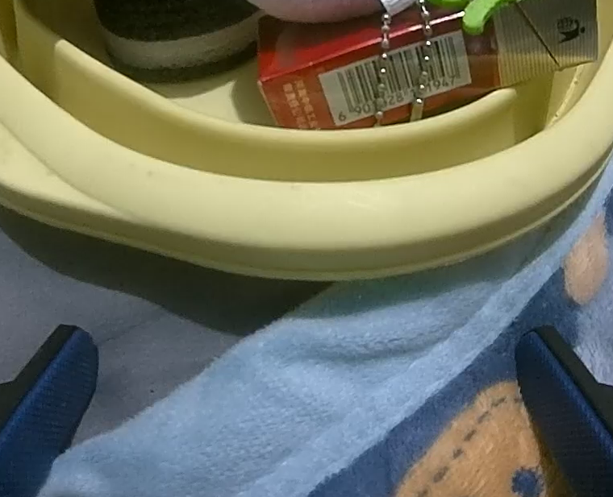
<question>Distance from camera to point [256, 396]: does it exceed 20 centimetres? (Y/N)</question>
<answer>N</answer>
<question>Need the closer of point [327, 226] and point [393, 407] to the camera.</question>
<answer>point [327, 226]</answer>
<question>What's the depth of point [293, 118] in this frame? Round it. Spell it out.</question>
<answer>twelve centimetres</answer>
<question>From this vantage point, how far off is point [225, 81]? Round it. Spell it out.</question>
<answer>fifteen centimetres</answer>
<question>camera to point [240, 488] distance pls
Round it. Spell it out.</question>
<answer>nine centimetres</answer>
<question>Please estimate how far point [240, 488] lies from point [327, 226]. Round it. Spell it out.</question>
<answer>six centimetres</answer>
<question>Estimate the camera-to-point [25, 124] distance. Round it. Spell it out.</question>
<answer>ten centimetres</answer>
